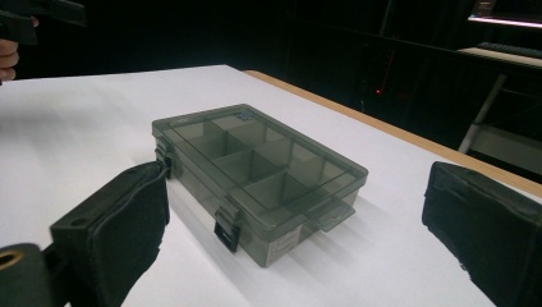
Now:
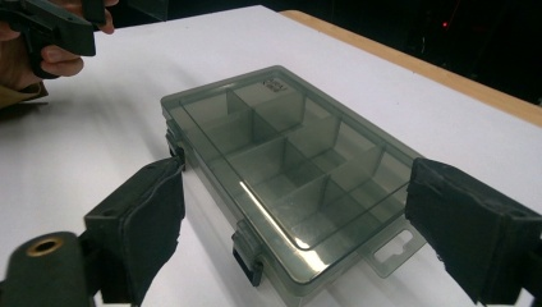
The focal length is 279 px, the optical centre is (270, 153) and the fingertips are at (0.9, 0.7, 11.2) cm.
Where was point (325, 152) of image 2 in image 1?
[283, 160]
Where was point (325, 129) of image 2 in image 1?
[282, 145]
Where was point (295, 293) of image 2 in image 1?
[266, 240]
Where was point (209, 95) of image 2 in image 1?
[190, 121]
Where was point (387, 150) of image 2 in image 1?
[329, 159]
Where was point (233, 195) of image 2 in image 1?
[216, 180]
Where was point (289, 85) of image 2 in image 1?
[253, 117]
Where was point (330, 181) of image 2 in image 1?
[287, 175]
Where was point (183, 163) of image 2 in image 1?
[167, 167]
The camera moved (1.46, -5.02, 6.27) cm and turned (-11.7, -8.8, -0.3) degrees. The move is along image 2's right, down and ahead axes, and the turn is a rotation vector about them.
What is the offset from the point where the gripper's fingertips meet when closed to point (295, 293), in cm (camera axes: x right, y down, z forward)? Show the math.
Same point in image 1: (266, 240)
Lens distortion: small
Corrected for the turn = (266, 240) rotated by (11.7, 8.8, 0.3) degrees = (308, 181)
Parallax in y = 181 - 293 = -112 px
Pixels from centre = 181 - 153 = 28 px
Depth = (focal length * move down - pixels from centre * move ahead) / parallax = (279 * (-5.02) - 28 * 6.27) / (-112) = (-1400.58 - 175.56) / (-112) = -1576.14 / (-112) = 14.1 cm
Right of the camera = (x - centre x) * depth / focal length = (295 - 270) * 14.1 / 279 = 1.3 cm
Down from the camera = (y - centre y) * depth / focal length = (293 - 153) * 14.1 / 279 = 7.1 cm
From the fingertips = (right, down, depth) - fingertips = (1.3, 7.1, 14.1) - (0.9, 0.7, 11.2) = (0.4, 6.4, 2.9) cm
If I closed now, would that point be between the fingertips? no
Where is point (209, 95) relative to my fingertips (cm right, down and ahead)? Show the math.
Same point in image 1: (190, 121)
Lens distortion: small
Corrected for the turn = (190, 121) rotated by (11.7, 8.8, 0.3) degrees = (233, 63)
Parallax in y = 63 - 95 = -32 px
Pixels from centre = 63 - 153 = -90 px
Depth = (focal length * move down - pixels from centre * move ahead) / parallax = (279 * (-5.02) - (-90) * 6.27) / (-32) = (-1400.58 - (-564.3)) / (-32) = -836.28 / (-32) = 26.1 cm
Right of the camera = (x - centre x) * depth / focal length = (209 - 270) * 26.1 / 279 = -5.7 cm
Down from the camera = (y - centre y) * depth / focal length = (95 - 153) * 26.1 / 279 = -5.4 cm
From the fingertips = (right, down, depth) - fingertips = (-5.7, -5.4, 26.1) - (0.9, 0.7, 11.2) = (-6.6, -6.1, 14.9) cm
If I closed now, would that point be between the fingertips? no
